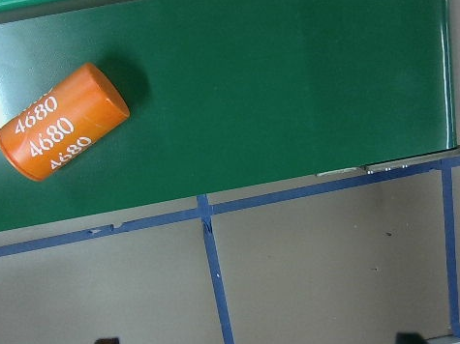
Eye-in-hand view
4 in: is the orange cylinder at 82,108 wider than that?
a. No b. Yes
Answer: a.
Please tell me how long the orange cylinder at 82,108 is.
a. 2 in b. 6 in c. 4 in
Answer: c.
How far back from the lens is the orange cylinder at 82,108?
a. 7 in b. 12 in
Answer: b.
